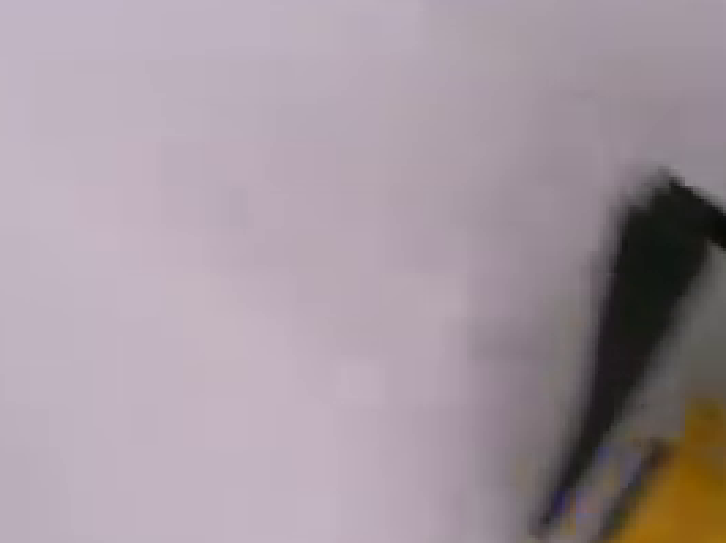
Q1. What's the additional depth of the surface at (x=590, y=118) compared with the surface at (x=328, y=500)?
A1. 6.0 cm

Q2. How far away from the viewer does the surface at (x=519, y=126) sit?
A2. 30.4 cm

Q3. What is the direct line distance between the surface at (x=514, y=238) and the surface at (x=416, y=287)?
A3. 3.1 cm

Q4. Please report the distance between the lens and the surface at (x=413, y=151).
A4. 29.6 cm

